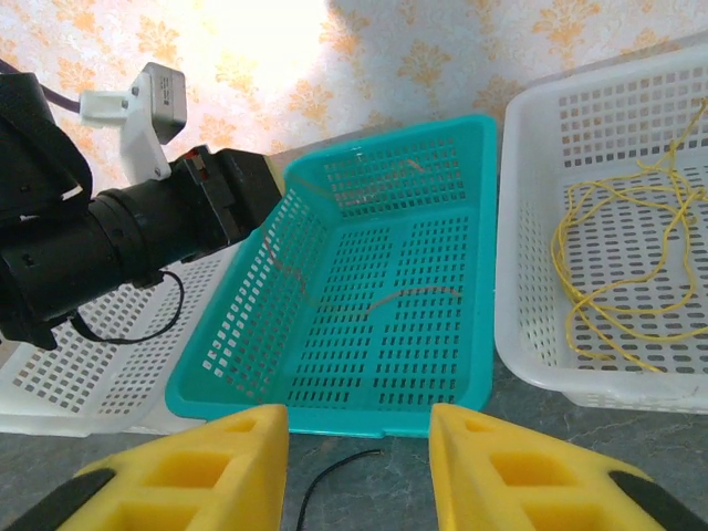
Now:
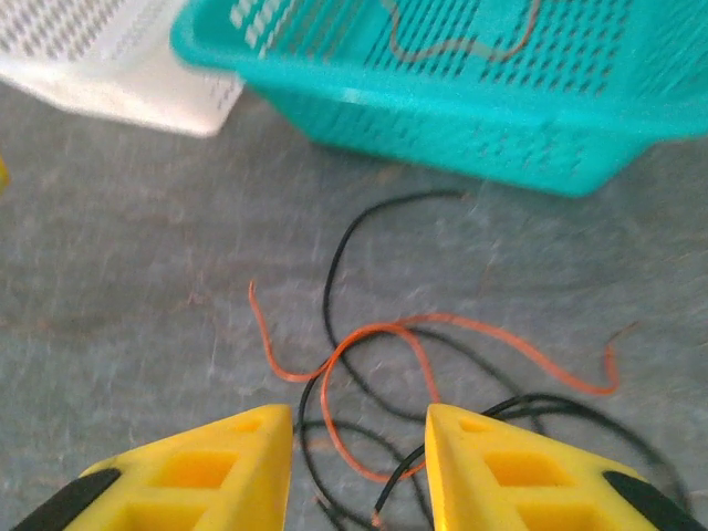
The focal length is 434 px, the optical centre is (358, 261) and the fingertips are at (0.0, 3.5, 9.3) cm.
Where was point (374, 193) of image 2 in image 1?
[320, 462]
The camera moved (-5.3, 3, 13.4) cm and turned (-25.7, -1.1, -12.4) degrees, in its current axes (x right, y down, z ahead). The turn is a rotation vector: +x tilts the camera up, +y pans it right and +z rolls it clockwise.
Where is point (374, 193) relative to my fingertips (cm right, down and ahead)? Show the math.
Same point in image 1: (320, 462)
Lens distortion: small
With the camera's turn undone = (320, 462) rotated by (25.7, 1.1, 12.4) degrees = (313, 245)
Disparity in x = 313 − 374 = -61 px
Pixels from centre = 313 − 358 = -45 px
Depth = (focal length × move right − pixels from centre × move ahead) / disparity = (434 × (-5.3) − (-45) × 13.4) / (-61) = (-2300.2 − (-603)) / (-61) = -1697.2 / (-61) = 27.8 cm
Right of the camera = (x − centre x) × depth / focal length = (374 − 358) × 27.8 / 434 = 1.0 cm
Down from the camera = (y − centre y) × depth / focal length = (193 − 261) × 27.8 / 434 = -4.4 cm
From the fingertips = (right, down, depth) − fingertips = (1.0, -4.4, 27.8) − (0.0, 3.5, 9.3) = (1.0, -7.9, 18.5) cm
Would the fingertips close on that exact spot? no
